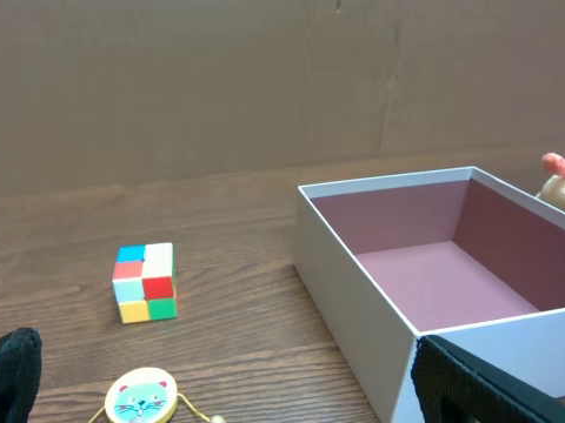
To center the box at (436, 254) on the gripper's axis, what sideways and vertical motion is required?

right 22.3 cm and down 14.9 cm

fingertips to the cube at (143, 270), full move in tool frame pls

left 7.2 cm, down 11.4 cm and forward 19.7 cm

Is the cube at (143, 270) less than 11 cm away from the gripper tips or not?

no

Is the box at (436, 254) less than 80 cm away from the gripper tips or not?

yes

